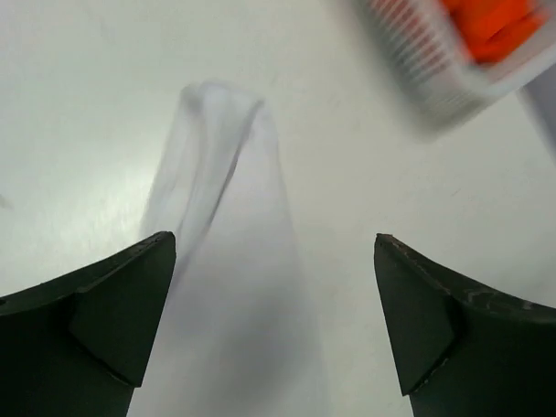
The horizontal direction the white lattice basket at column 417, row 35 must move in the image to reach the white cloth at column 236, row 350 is left.
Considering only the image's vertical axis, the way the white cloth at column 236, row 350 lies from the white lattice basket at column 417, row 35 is down.
